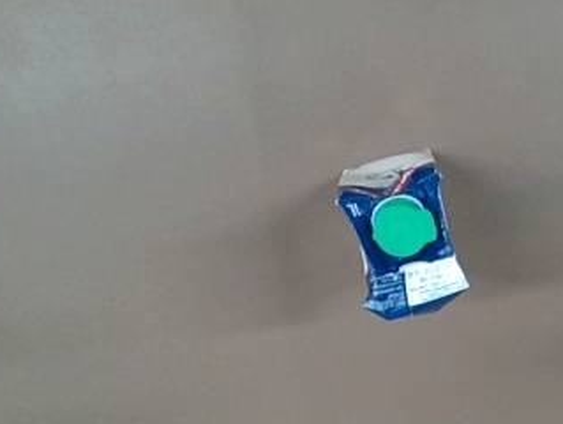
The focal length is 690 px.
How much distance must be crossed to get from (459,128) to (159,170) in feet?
0.825

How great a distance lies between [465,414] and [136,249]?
323 mm

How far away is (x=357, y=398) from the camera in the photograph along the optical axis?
599mm

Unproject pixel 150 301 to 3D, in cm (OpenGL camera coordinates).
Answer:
(-11.3, -7.9, -61.5)

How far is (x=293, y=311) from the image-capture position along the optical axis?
1.954 ft

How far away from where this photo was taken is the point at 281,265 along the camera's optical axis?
591 millimetres

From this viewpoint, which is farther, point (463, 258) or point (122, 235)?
point (122, 235)

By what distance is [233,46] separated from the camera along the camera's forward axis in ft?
1.867

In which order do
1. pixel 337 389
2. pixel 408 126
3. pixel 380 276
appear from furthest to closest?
pixel 337 389, pixel 408 126, pixel 380 276

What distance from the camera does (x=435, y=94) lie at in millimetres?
548

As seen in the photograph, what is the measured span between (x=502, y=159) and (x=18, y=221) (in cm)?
41.4

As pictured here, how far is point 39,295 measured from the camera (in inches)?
24.82

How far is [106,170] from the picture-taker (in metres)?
0.602

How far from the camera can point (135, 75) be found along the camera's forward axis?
0.585 m

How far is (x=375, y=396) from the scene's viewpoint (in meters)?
0.597

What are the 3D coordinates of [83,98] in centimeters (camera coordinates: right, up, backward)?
(-15.9, 9.2, -59.5)

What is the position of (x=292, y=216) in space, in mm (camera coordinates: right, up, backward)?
(10, -4, -583)

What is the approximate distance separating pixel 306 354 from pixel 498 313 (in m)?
0.172

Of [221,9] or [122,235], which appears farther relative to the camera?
[122,235]

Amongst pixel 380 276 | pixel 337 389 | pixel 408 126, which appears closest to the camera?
pixel 380 276

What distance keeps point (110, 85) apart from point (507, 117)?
12.77 inches

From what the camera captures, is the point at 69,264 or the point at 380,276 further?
the point at 69,264

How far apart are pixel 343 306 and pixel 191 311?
0.438 feet
